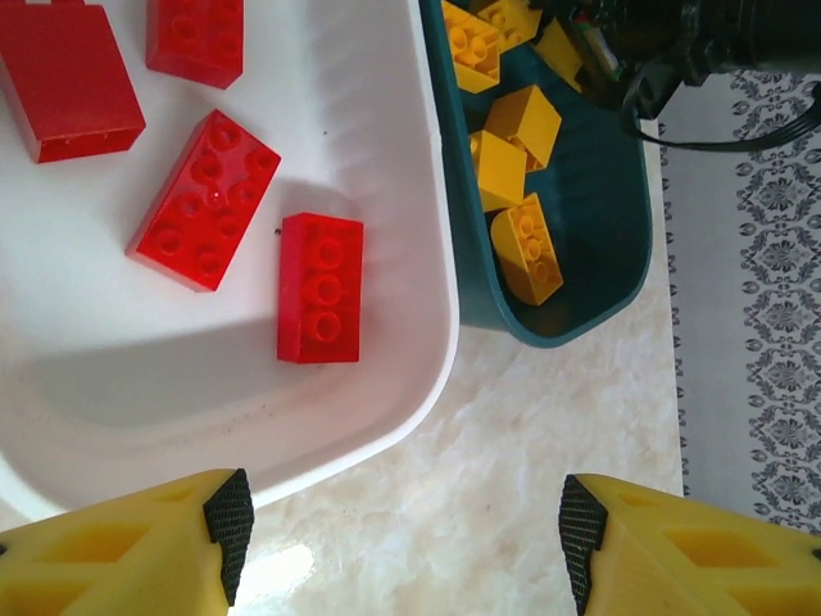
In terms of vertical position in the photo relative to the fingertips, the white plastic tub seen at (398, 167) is further up.
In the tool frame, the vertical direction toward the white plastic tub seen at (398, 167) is up.
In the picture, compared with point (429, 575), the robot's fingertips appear higher.
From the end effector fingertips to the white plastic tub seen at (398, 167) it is 6.2 inches.
